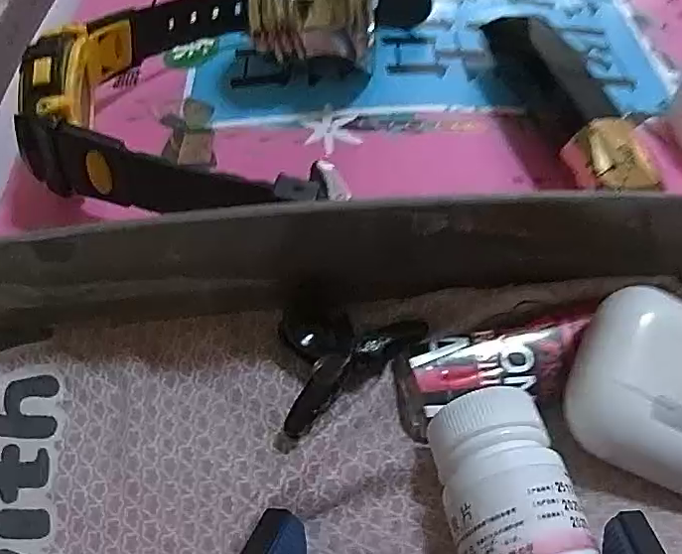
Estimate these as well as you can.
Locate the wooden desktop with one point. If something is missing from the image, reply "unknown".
unknown
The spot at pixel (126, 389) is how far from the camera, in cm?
14.2 centimetres
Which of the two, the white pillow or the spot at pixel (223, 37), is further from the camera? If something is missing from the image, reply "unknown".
unknown
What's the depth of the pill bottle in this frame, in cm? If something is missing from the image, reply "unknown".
10.3 centimetres
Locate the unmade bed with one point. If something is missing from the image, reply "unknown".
unknown
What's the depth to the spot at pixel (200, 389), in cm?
14.3 centimetres
